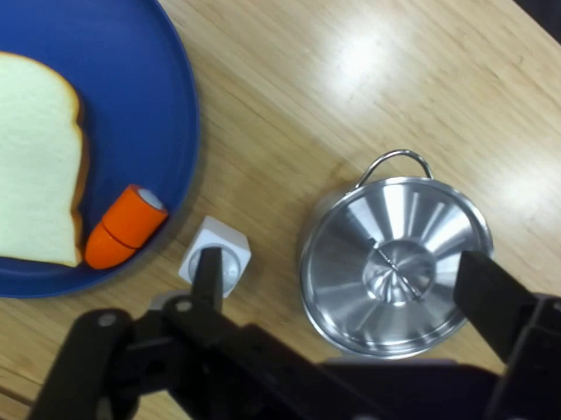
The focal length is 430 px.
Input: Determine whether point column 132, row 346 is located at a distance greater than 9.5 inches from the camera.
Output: no
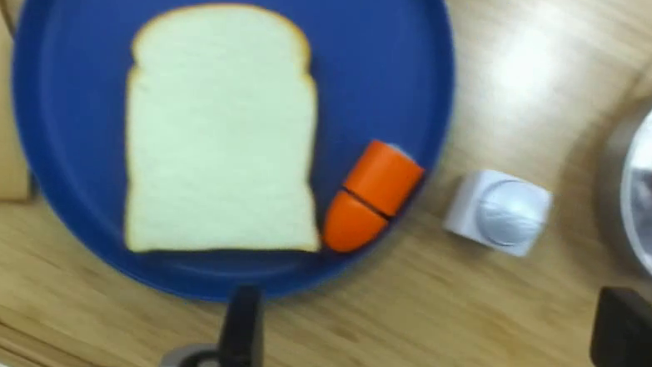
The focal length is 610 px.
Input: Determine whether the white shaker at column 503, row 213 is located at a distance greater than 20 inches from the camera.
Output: no
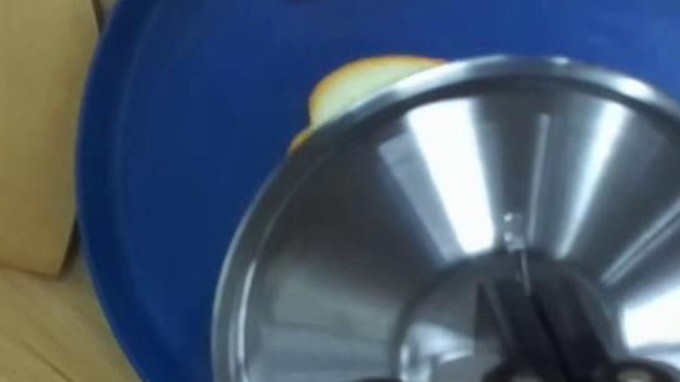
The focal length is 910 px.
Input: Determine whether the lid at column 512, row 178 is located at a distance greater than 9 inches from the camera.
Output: no
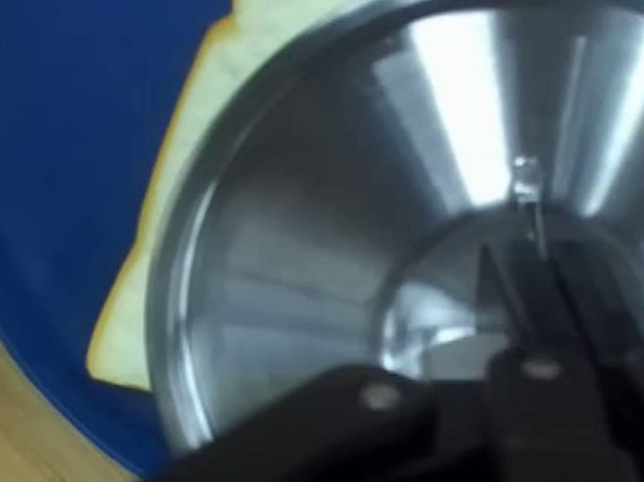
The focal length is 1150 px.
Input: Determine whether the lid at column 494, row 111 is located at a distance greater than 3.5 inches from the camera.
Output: yes
